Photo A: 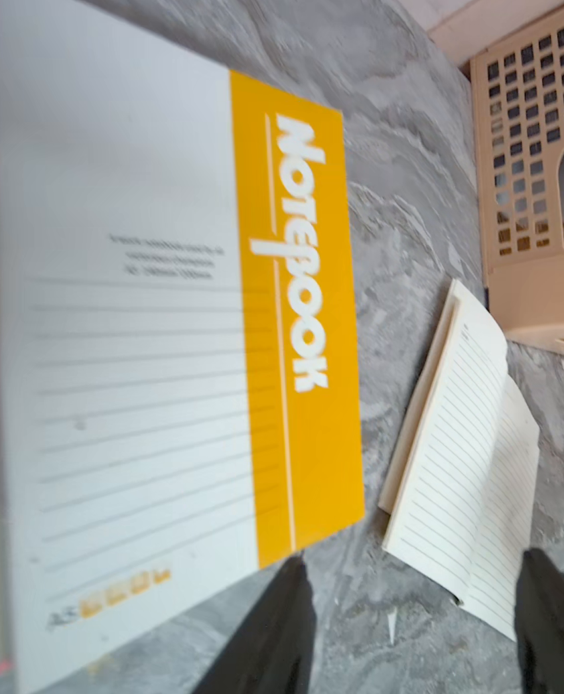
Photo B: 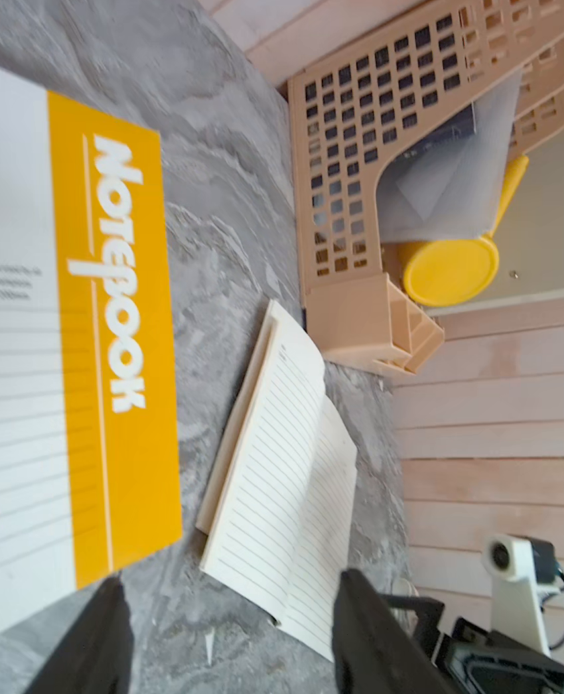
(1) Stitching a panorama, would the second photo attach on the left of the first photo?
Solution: no
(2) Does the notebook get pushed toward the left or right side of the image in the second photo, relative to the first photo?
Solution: left
